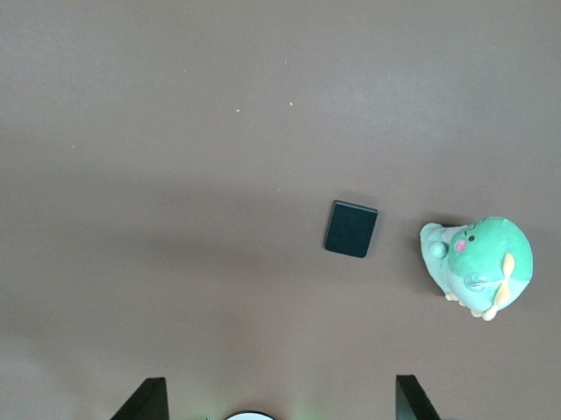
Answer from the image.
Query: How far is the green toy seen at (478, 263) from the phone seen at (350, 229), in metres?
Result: It comes to 0.216 metres.
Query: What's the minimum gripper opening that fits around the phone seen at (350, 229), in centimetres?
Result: Approximately 7.2 centimetres.
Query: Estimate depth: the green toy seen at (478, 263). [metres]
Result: It's roughly 0.478 metres from the lens.
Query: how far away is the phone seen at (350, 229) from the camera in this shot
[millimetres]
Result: Roughly 636 millimetres from the viewpoint.
